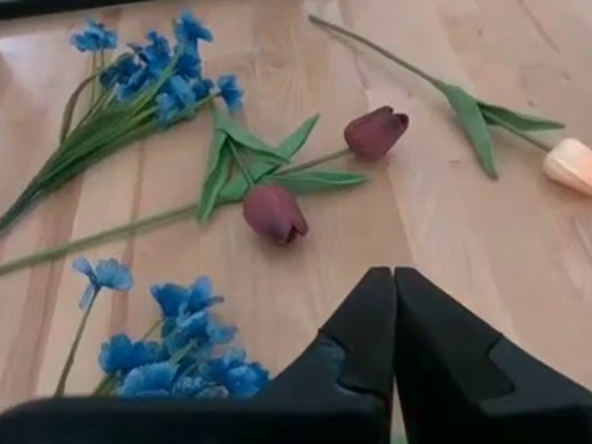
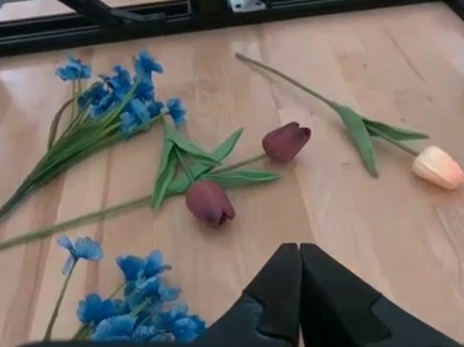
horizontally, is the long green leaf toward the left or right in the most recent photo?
right
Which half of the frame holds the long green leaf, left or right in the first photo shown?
right
